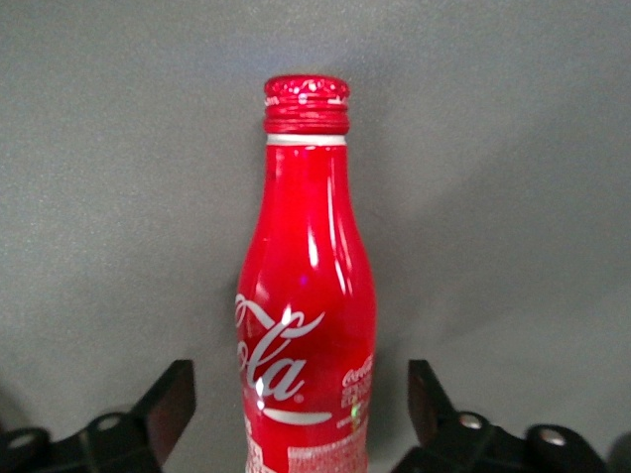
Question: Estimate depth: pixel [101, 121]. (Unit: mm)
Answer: 149mm.

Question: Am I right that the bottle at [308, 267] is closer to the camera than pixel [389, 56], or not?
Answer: Yes.

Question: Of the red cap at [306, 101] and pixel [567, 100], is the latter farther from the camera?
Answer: Yes.

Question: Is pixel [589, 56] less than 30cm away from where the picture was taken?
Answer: Yes.

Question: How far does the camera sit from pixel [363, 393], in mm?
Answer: 129mm.

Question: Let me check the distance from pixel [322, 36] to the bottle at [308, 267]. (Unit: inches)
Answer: 3.6in.

